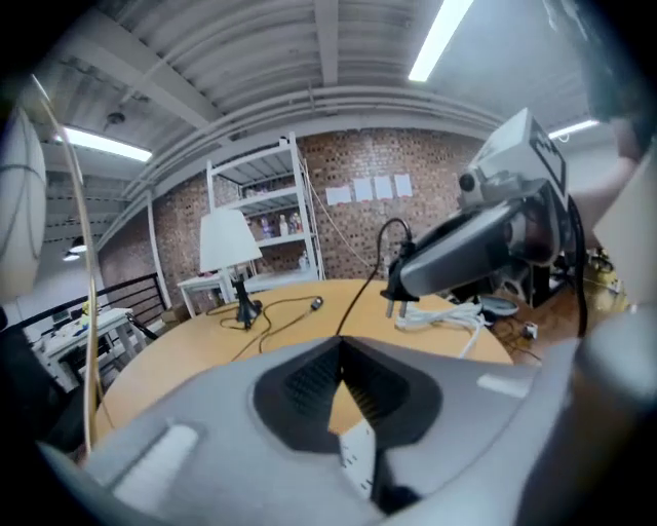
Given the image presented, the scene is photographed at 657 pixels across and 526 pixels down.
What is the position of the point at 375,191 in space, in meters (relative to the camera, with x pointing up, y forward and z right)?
(0.841, 1.762, 0.521)

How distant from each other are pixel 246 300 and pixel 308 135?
2.073m

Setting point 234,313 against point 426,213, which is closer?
point 234,313

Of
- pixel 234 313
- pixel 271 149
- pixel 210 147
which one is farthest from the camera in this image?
pixel 210 147

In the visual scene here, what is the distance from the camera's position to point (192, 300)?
1.954m

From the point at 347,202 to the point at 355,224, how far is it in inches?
11.04

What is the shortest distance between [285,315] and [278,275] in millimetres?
1256

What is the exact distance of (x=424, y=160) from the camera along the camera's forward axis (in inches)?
66.22

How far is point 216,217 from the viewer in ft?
1.240

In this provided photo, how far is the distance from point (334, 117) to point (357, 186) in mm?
1012

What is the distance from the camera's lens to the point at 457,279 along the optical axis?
0.071 meters

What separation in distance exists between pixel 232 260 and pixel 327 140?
1979mm

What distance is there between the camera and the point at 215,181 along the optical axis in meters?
1.712

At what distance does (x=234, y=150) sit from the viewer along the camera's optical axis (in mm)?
1630

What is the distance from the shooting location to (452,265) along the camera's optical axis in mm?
73

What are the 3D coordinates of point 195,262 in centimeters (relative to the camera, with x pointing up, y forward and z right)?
(-3.9, 191.1, -211.3)

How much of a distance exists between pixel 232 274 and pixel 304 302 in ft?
4.998

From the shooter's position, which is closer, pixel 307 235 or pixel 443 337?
pixel 443 337

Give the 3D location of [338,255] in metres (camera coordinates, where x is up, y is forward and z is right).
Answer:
(0.059, 1.891, 0.068)

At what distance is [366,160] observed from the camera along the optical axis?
5.559ft

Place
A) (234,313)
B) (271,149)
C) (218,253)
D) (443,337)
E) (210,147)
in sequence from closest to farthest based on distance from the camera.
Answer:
1. (443,337)
2. (218,253)
3. (234,313)
4. (271,149)
5. (210,147)

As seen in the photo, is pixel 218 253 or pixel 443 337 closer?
pixel 443 337

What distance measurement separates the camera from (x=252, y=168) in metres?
1.353
